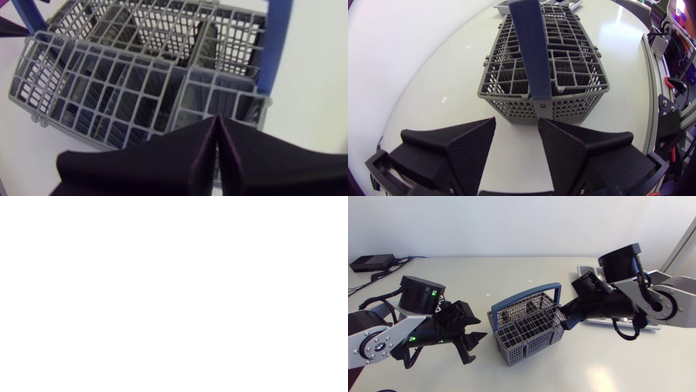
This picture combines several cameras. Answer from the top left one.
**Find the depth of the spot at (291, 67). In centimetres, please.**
approx. 28 centimetres

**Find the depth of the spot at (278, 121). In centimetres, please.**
approx. 25 centimetres

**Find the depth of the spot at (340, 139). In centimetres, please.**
approx. 23 centimetres

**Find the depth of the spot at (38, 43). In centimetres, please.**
approx. 19 centimetres

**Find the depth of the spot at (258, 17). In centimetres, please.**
approx. 17 centimetres

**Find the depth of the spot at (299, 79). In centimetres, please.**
approx. 27 centimetres

